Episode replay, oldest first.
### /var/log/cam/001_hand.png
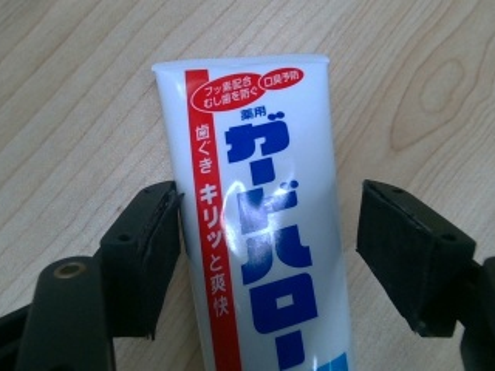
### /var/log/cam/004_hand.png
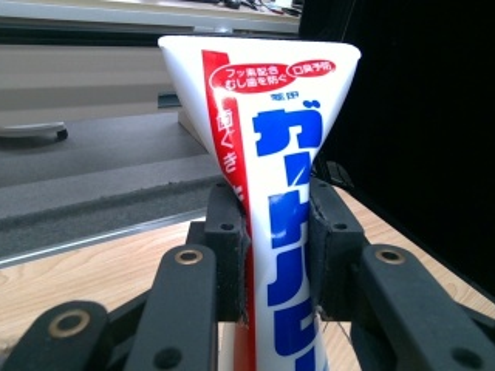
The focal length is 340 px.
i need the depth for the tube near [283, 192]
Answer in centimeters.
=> 8.9 centimetres
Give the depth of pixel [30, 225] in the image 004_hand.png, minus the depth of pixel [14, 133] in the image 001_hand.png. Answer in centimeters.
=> 105.8 centimetres
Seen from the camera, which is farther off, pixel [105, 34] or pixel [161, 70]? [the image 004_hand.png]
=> pixel [161, 70]
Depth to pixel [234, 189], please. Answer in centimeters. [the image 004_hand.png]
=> 9.0 centimetres
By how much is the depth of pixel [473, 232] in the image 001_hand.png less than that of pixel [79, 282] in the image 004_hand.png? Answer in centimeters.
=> 22.1 centimetres
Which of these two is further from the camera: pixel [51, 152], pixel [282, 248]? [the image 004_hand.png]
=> pixel [51, 152]
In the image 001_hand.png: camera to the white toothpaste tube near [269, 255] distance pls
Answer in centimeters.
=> 9.4 centimetres
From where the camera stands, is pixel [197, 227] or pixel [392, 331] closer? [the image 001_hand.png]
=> pixel [197, 227]
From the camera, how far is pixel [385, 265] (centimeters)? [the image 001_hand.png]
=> 8.7 centimetres
